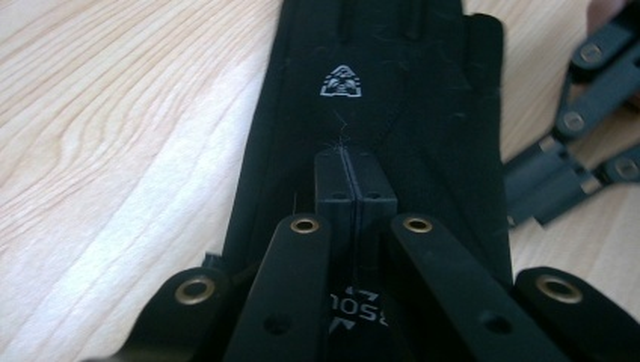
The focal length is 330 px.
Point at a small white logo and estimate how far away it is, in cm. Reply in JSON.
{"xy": [340, 85], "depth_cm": 13.1}
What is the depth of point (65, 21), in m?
0.152
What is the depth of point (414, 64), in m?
0.135
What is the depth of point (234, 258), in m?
0.108
